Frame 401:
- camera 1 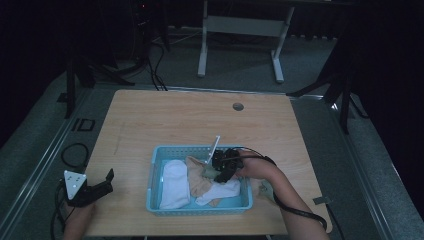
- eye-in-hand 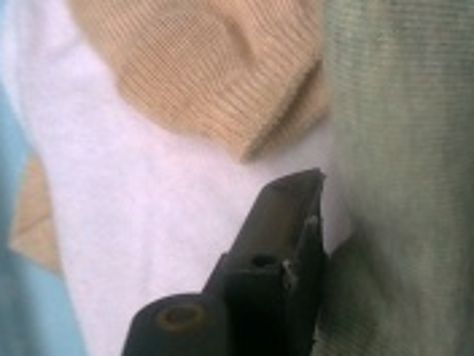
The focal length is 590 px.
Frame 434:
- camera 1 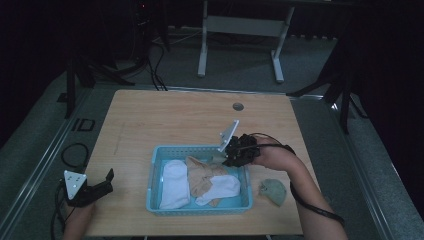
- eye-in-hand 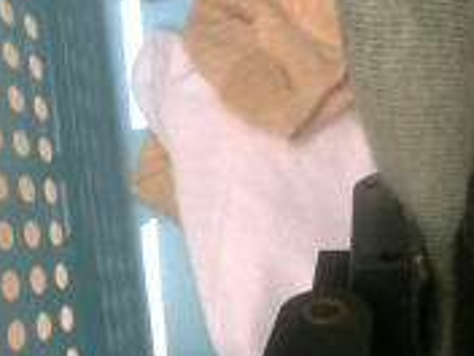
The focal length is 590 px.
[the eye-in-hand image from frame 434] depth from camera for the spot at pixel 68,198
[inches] Approximately 9.2 inches.
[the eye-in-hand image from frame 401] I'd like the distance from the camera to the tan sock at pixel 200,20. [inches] 4.7 inches.
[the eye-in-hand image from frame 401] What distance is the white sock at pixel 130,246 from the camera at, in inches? Its depth is about 4.9 inches.
